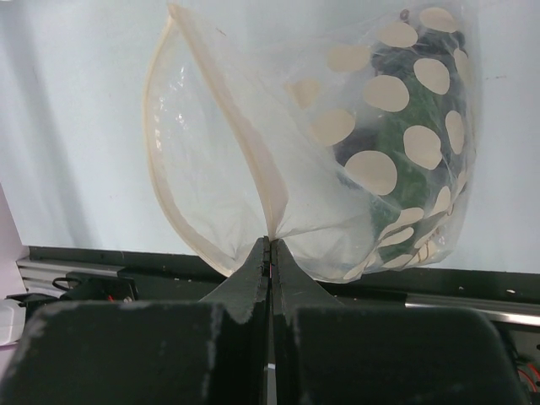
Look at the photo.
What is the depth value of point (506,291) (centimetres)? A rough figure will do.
Point (506,291) sits about 31cm away.

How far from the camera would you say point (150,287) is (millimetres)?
About 562mm.

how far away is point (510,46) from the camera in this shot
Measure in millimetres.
It's about 260mm away.

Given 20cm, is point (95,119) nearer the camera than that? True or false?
false

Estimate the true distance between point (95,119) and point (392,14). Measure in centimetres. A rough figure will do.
45cm or so.

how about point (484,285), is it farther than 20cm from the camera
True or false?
true

